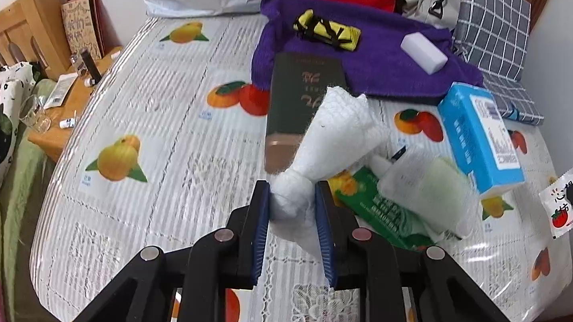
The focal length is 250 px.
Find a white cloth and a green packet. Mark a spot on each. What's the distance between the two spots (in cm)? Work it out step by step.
White cloth: pixel (345, 130), depth ≈ 11.8 cm
Green packet: pixel (400, 226), depth ≈ 21.3 cm
Offset across the image ≈ 12.7 cm
Depth offset = 21.3 − 11.8 = 9.5 cm
Distance = √(offset across the image² + depth offset²) = √(12.7² + 9.5²) = 15.9 cm
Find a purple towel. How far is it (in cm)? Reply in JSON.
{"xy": [378, 69], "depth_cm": 36.2}
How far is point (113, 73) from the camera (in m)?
0.310
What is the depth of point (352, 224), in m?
0.083
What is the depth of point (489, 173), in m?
0.212
